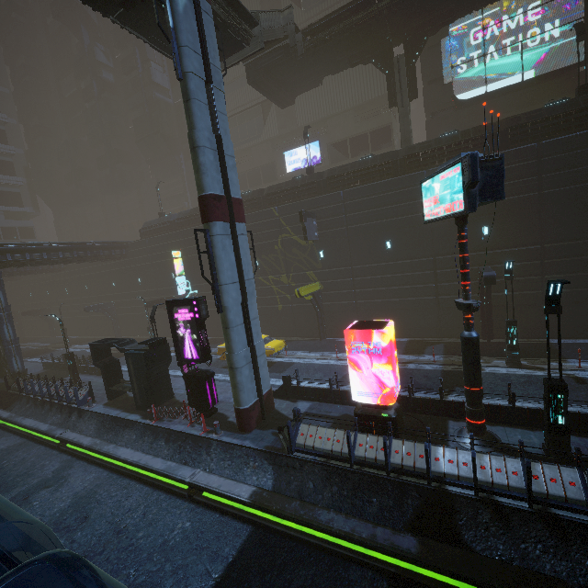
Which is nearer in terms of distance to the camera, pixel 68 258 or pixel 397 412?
pixel 397 412

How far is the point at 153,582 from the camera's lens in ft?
26.9

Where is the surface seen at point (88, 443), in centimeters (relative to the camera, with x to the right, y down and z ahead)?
(-1020, 741, 1460)

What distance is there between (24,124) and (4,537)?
84624 millimetres

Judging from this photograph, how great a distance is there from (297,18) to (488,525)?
50.3 meters

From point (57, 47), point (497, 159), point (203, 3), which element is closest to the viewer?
point (497, 159)

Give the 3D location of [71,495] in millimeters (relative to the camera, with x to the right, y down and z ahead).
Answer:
(-9188, 8317, 12125)

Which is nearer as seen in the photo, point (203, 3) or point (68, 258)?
point (203, 3)

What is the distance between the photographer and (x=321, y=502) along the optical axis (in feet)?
32.1

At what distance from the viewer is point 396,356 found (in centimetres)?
1919

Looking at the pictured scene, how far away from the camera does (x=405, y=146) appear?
22984mm

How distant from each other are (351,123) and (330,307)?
24.9 m

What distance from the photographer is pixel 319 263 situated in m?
25.1

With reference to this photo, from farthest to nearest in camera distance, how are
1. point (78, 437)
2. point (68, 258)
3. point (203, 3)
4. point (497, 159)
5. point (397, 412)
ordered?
1. point (68, 258)
2. point (78, 437)
3. point (203, 3)
4. point (397, 412)
5. point (497, 159)

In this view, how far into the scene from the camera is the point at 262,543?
8891 mm

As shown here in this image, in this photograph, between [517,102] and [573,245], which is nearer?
[573,245]

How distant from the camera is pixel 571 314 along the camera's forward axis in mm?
17984

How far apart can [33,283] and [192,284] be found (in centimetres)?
3701

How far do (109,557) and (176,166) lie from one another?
51.7 meters

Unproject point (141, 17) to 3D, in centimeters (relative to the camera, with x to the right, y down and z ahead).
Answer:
(-764, -1387, 1477)

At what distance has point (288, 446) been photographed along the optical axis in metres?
11.1

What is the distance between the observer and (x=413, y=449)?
954 centimetres

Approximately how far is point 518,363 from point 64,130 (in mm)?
86974
